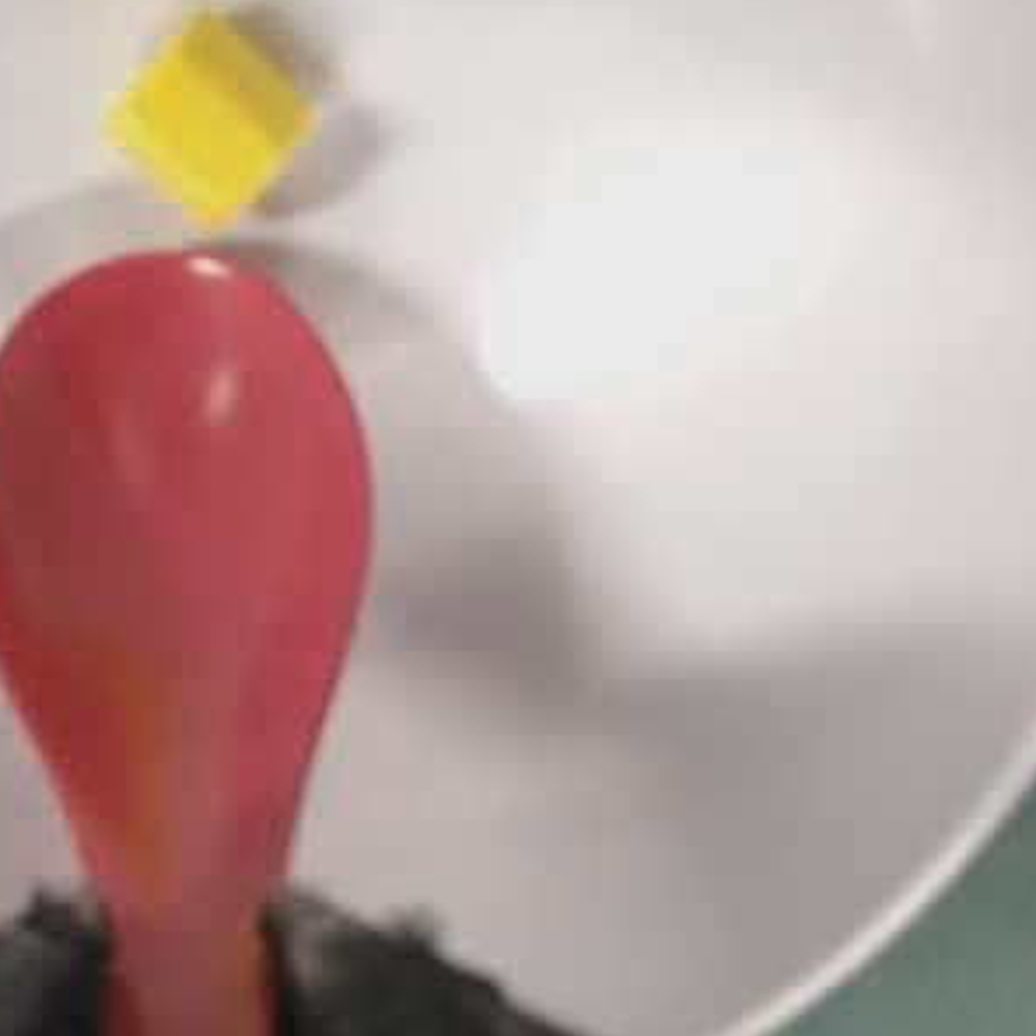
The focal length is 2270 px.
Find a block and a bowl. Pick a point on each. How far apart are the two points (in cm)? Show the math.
Block: pixel (211, 113), depth ≈ 22.1 cm
Bowl: pixel (803, 505), depth ≈ 21.4 cm
Gap across the image ≈ 6.8 cm
Depth gap = 22.1 - 21.4 = 0.7 cm
Total distance = sqrt(gap across the image^2 + depth gap^2) = sqrt(6.8^2 + 0.7^2) = 6.8 cm
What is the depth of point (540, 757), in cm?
22.9
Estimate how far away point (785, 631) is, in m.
0.214
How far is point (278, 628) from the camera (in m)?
0.178
